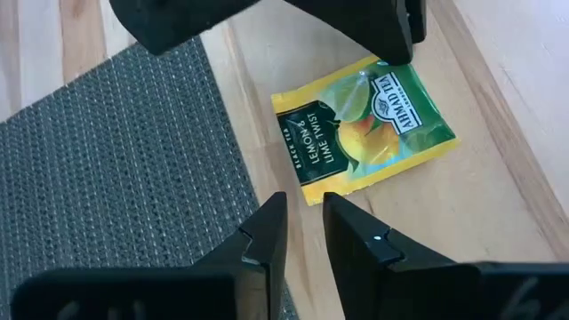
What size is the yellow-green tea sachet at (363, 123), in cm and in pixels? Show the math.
Physical size ≈ 7.5 cm
Edge pixels: (289, 153), (428, 97)
Size in pixels = √((428 − 289)² + (153 − 97)²) = 150 px
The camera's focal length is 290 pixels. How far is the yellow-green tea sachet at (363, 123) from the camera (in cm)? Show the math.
Depth = focal length × physical size / size in pixels = 290 × 7.5 / 150 = 14.5 cm
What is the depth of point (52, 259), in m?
0.191
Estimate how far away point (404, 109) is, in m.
0.144
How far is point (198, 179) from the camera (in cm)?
17.2
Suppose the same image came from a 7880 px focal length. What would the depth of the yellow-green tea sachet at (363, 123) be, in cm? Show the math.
Depth = focal length × physical size / size in pixels = 7880 × 7.5 / 150 = 394.0 cm
